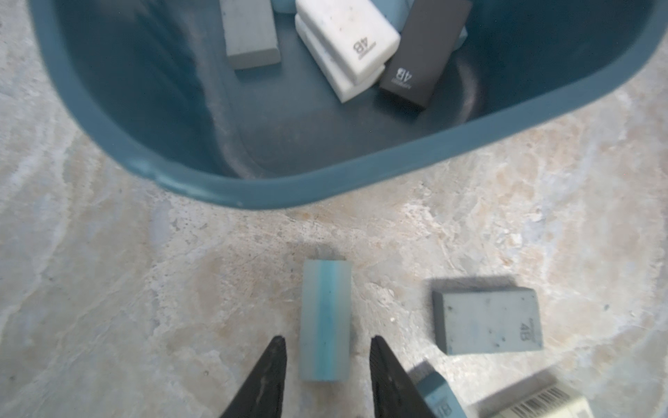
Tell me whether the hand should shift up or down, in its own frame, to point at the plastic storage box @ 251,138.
up

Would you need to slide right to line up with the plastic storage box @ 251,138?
no

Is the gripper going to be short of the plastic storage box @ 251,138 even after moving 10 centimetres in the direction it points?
no

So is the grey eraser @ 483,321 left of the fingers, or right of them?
right

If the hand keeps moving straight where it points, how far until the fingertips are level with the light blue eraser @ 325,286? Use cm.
1.2

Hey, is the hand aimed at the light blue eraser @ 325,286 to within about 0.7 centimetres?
no

